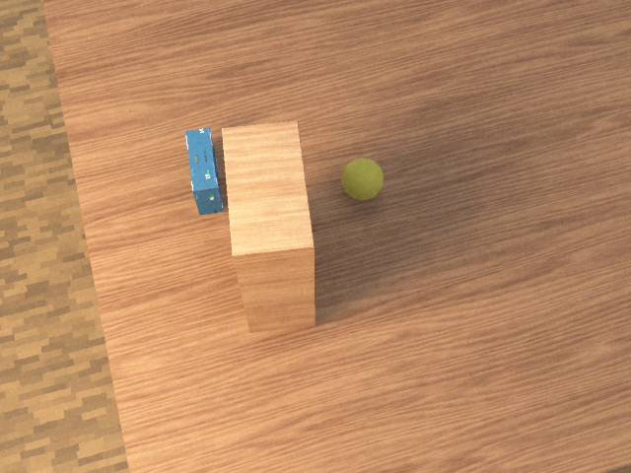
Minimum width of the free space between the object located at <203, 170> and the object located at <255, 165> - 3.3 centimetres
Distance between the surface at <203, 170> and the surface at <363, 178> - 21.0 centimetres
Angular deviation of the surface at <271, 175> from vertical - 90 degrees
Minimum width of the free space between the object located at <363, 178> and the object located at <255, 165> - 6.8 centimetres
